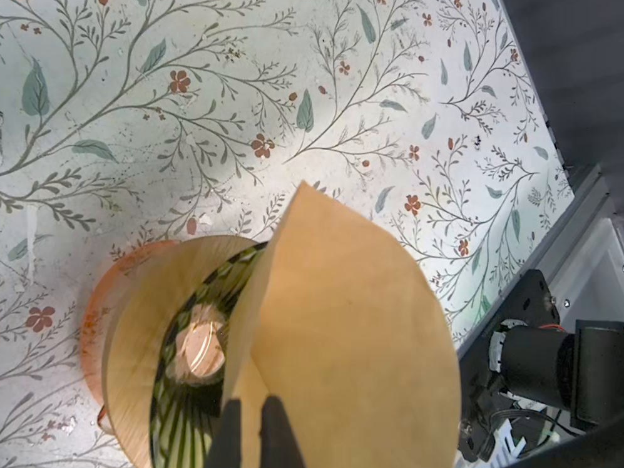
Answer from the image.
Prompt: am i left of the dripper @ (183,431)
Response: no

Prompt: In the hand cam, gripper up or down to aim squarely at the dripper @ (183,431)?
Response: Head down to aim at the dripper @ (183,431).

